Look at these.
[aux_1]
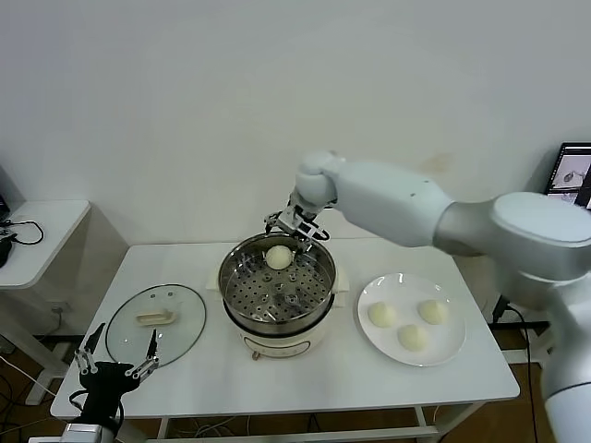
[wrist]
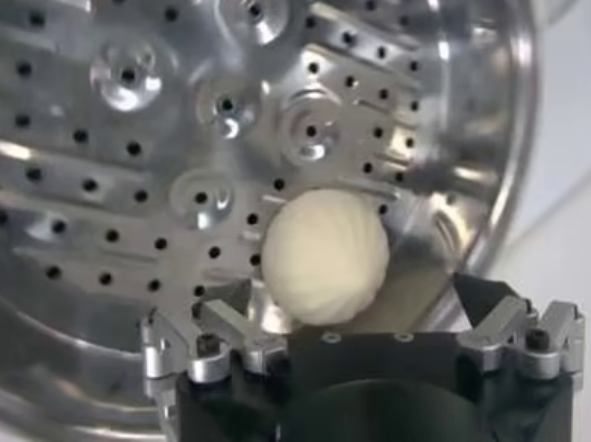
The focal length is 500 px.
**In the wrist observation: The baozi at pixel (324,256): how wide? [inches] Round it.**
3

